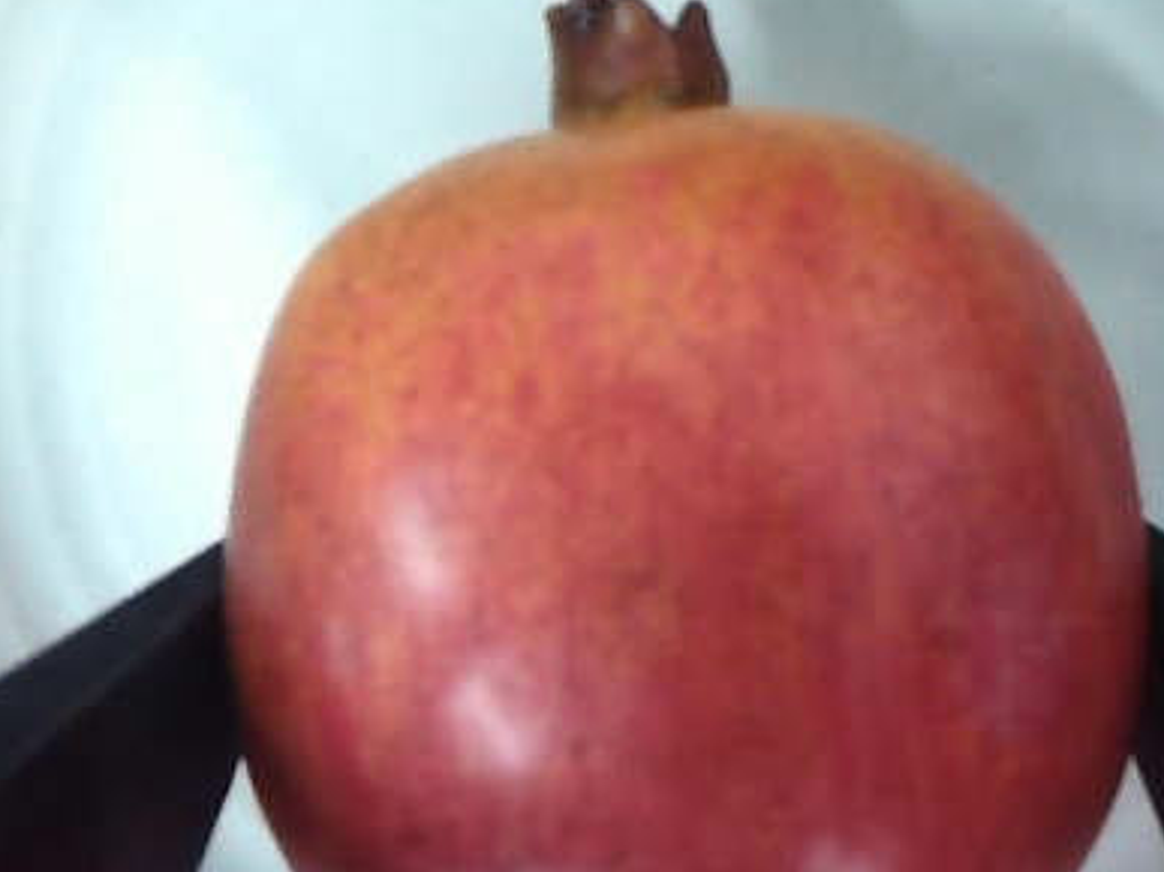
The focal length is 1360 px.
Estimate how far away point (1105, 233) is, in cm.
15.6
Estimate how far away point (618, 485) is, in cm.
8.4
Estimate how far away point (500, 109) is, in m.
0.17
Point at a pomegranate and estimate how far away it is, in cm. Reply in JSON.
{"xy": [690, 548], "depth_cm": 8.3}
